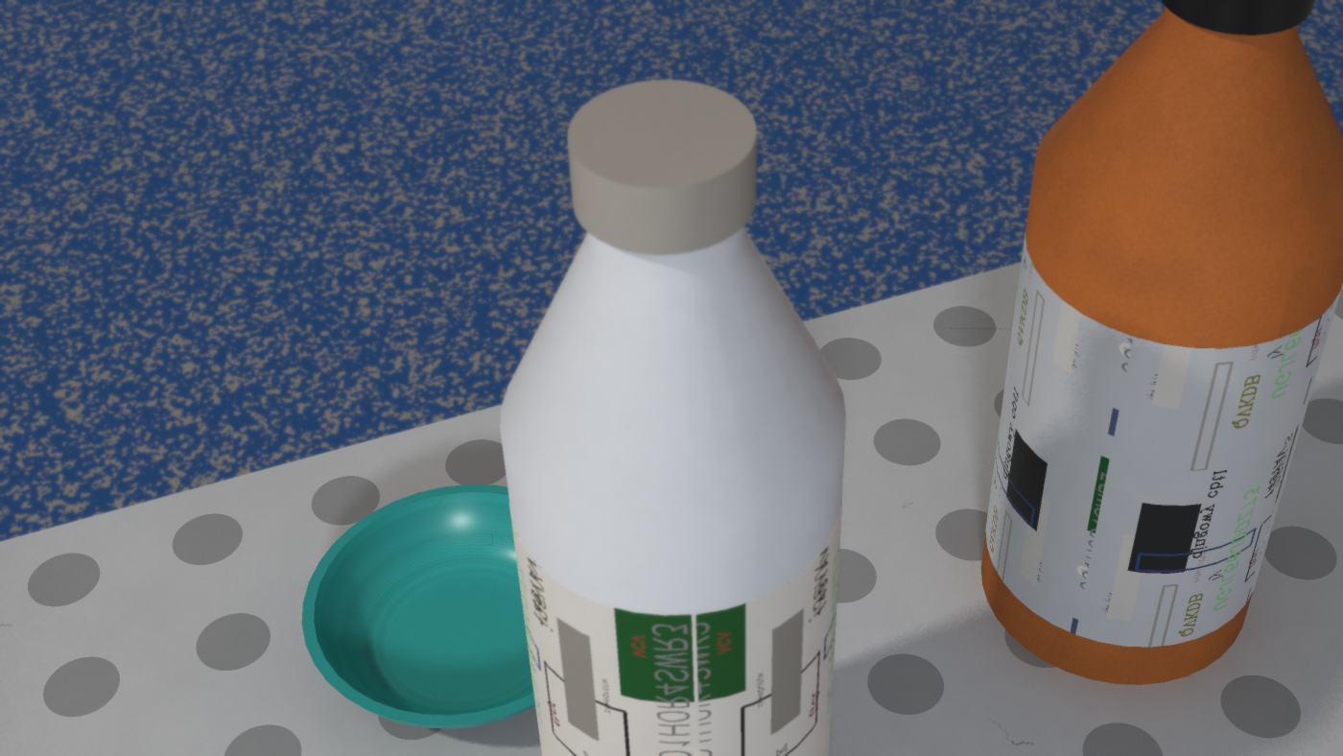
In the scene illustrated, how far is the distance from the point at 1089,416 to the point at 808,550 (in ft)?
0.34

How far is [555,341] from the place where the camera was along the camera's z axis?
302 mm

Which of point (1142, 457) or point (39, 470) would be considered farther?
point (39, 470)

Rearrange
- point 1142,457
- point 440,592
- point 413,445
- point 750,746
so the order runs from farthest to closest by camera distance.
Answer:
1. point 413,445
2. point 440,592
3. point 1142,457
4. point 750,746

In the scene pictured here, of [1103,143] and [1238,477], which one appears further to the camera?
[1238,477]

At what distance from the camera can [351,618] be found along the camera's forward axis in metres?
0.46

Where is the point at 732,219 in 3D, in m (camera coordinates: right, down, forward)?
(0.010, -0.025, 0.281)

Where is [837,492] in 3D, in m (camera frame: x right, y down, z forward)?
(0.030, 0.021, 0.323)

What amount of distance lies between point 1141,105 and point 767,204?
167.9 cm

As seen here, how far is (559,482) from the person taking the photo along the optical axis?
11.97 inches

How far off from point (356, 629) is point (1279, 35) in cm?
26.3

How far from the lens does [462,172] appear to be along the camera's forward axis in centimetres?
209.8

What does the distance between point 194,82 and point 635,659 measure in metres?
2.07

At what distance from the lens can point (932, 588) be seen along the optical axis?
47.2cm

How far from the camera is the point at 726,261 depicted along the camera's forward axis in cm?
28.9

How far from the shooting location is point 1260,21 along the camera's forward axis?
34.1 centimetres

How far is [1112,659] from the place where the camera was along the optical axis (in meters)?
0.44

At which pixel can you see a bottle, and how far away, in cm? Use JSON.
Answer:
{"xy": [674, 456], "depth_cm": 29.5}
